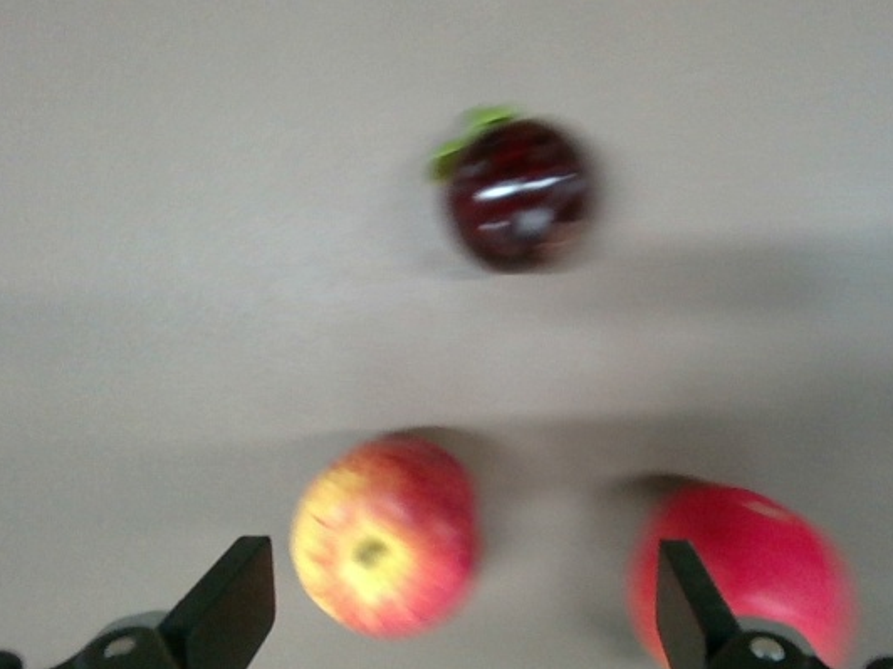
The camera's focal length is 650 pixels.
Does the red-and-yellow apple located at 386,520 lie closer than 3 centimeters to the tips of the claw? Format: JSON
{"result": false}
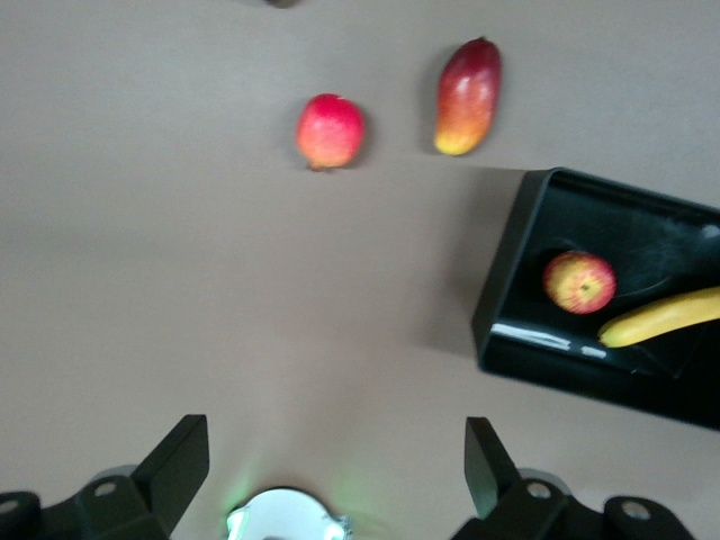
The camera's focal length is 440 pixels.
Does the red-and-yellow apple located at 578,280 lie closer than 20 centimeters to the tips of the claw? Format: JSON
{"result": false}
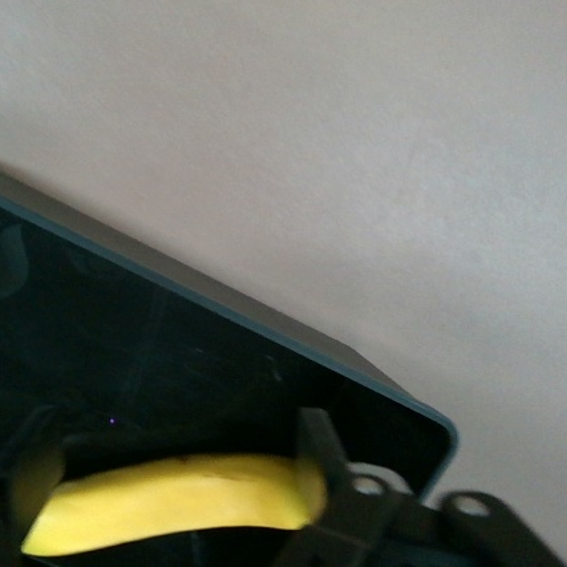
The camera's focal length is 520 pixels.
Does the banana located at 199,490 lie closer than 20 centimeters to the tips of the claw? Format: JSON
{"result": true}
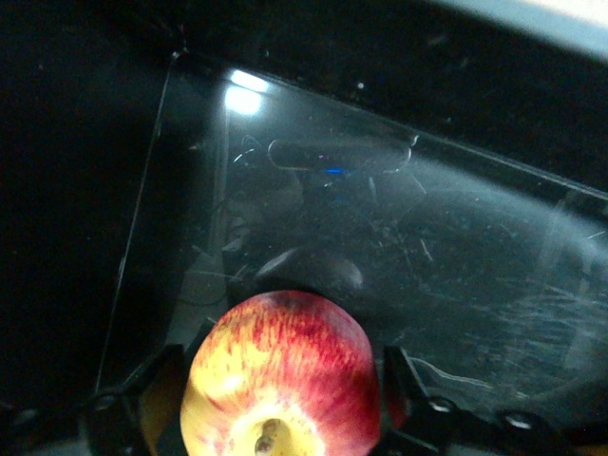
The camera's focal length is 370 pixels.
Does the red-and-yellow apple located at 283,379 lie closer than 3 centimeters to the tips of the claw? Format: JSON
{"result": false}
